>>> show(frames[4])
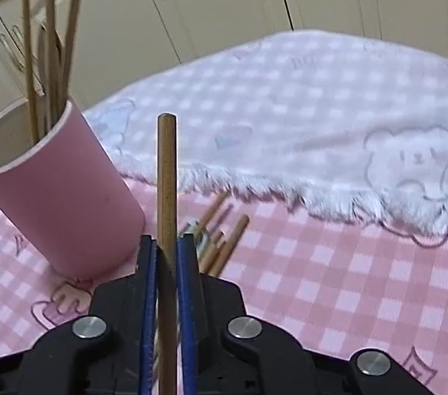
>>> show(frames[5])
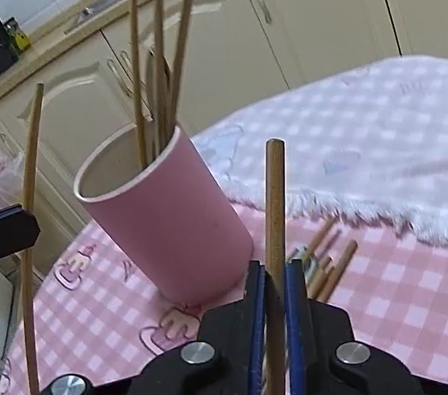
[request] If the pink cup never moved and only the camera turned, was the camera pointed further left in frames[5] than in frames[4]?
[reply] Yes.
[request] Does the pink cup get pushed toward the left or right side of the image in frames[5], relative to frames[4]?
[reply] Right.
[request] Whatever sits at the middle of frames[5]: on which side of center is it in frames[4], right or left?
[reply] Left.
